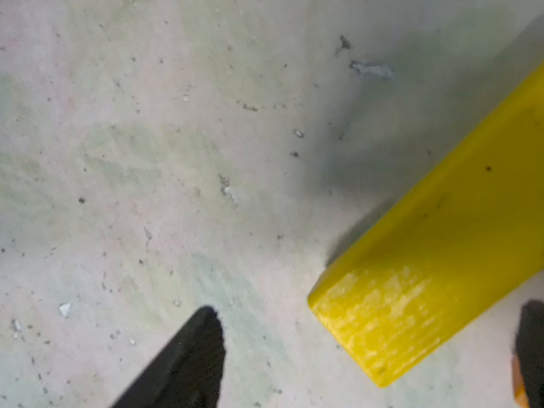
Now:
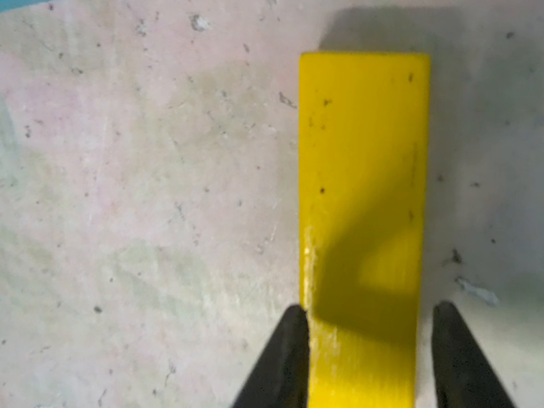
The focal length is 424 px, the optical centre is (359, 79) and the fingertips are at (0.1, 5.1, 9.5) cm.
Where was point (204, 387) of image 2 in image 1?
[177, 244]
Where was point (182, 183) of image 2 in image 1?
[115, 60]
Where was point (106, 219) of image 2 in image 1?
[68, 115]
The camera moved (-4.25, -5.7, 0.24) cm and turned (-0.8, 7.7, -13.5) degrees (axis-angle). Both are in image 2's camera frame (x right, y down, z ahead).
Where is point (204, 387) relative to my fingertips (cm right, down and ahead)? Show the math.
In image 1: (177, 244)
Lens distortion: small
Without the rotation = (177, 244) rotated by (0.8, -7.7, 13.5) degrees = (70, 192)
Parallax in y = 192 - 387 = -195 px
Pixels from centre = 192 - 79 = 113 px
Depth = (focal length · move down - pixels from centre · move ahead) / parallax = (424 · (-5.7) - 113 · 0.24) / (-195) = (-2416.8 - 27.12) / (-195) = -2443.92 / (-195) = 12.5 cm
Right of the camera ≈ -4.6 cm
Down from the camera ≈ 8.4 cm
From the fingertips = (right, down, depth) - fingertips = (-4.6, 8.4, 12.5) - (0.1, 5.1, 9.5) = (-4.7, 3.3, 3.0) cm
Between the fingers? no
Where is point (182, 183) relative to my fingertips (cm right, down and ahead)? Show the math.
In image 1: (115, 60)
Lens distortion: small
Without the rotation = (115, 60) rotated by (0.8, -7.7, 13.5) degrees = (46, -17)
Parallax in y = -17 - 183 = -200 px
Pixels from centre = -17 - 79 = -96 px
Depth = (focal length · move down - pixels from centre · move ahead) / parallax = (424 · (-5.7) - (-96) · 0.24) / (-200) = (-2416.8 - (-23.04)) / (-200) = -2393.76 / (-200) = 12.0 cm
Right of the camera ≈ -5.0 cm
Down from the camera ≈ 2.7 cm
From the fingertips = (right, down, depth) - fingertips = (-5.0, 2.7, 12.0) - (0.1, 5.1, 9.5) = (-5.1, -2.4, 2.5) cm
Between the fingers? no
